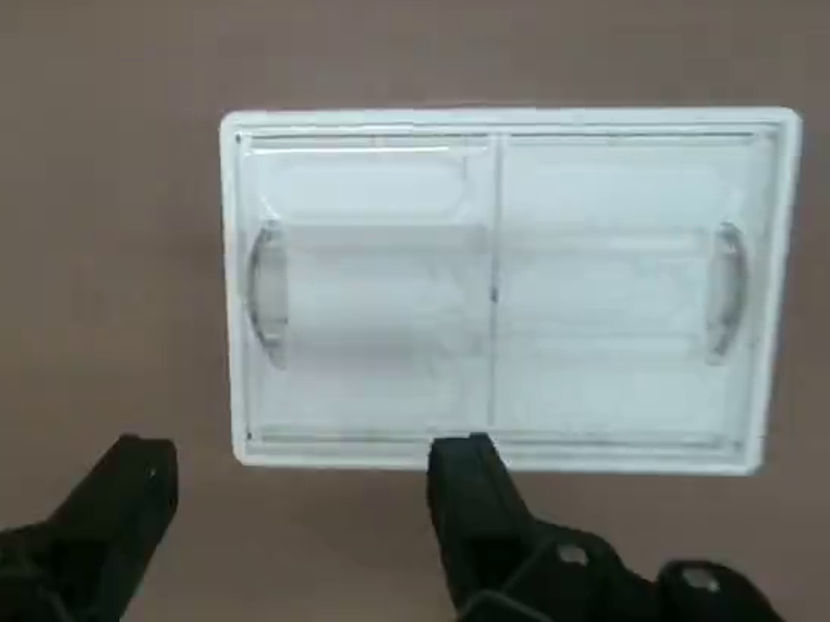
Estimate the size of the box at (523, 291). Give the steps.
Physical span ≈ 42.4 cm
Endpoints: (225, 291), (781, 291)
Span in the image = 781 - 225 = 556 px
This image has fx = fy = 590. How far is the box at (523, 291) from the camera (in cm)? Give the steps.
Distance from the camera = focal length · physical span / span in the image = 590 · 42.4 / 556 = 45.0 cm
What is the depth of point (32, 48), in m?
0.463
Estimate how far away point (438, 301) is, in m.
0.461
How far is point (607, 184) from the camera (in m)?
0.439
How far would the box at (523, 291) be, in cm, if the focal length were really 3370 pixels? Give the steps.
Distance from the camera = focal length · physical span / span in the image = 3370 · 42.4 / 556 = 257.0 cm
